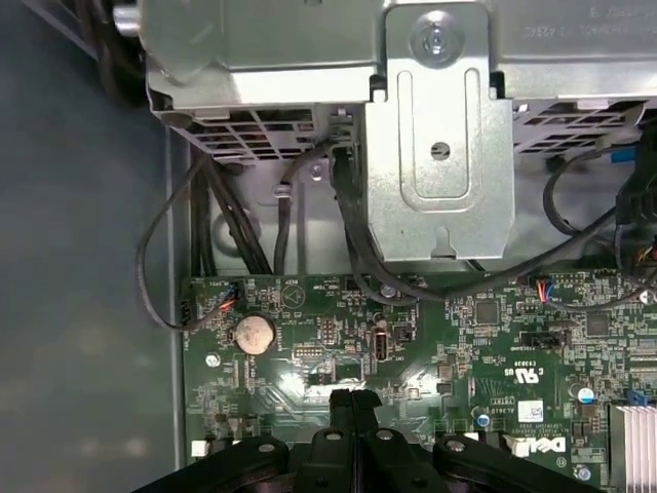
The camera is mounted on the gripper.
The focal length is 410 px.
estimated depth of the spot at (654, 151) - 15.5 cm
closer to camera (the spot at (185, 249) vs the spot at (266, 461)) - the spot at (266, 461)
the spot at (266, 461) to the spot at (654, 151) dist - 17.6 cm
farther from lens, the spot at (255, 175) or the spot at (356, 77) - the spot at (255, 175)
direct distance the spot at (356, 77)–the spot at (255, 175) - 11.1 cm
